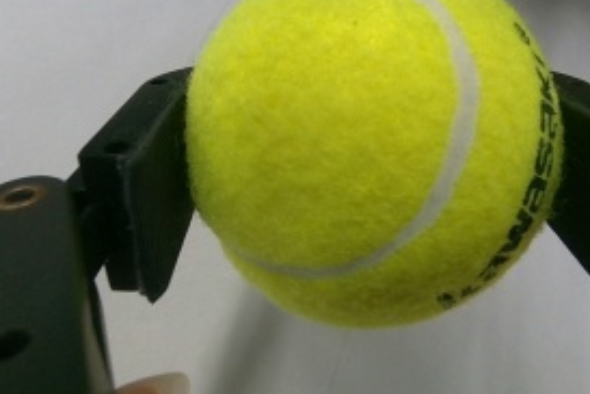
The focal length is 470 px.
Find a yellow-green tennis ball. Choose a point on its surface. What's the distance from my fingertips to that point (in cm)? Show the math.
Where the fingertips would meet: pixel (351, 120), depth ≈ 10.8 cm
Yellow-green tennis ball: pixel (377, 135), depth ≈ 6.7 cm
Ahead = object depth - fingertip depth = 6.7 - 10.8 = -4.1 cm
Right of the fingertips ≈ 0.2 cm
Down from the fingertips ≈ 0.4 cm
Straight-line distance = √(ahead² + right² + down²) = √((-4.1)² + 0.2² + 0.4²) = 4.1 cm
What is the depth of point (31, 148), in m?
0.160
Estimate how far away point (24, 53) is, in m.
0.178
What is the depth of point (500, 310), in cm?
16.1
